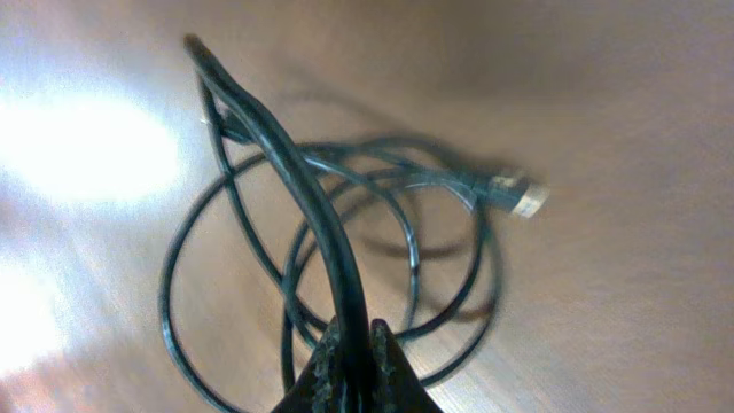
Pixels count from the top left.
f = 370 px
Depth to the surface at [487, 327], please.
around 21.8 cm

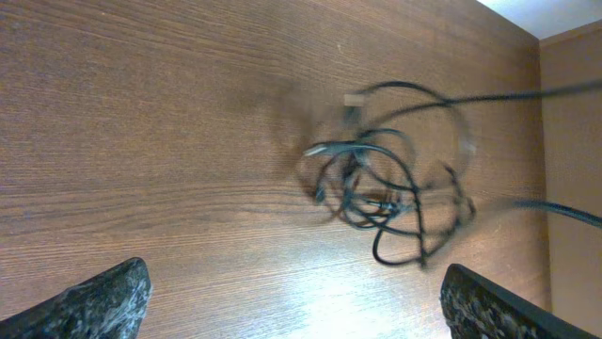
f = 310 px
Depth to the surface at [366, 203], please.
around 43.4 cm

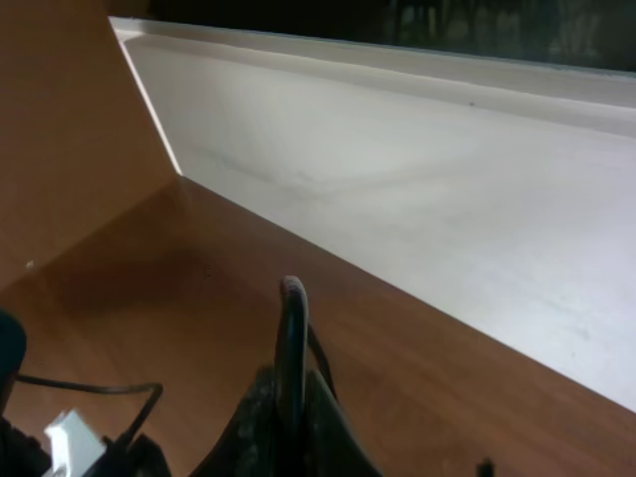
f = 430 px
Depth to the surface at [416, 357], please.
around 65.2 cm

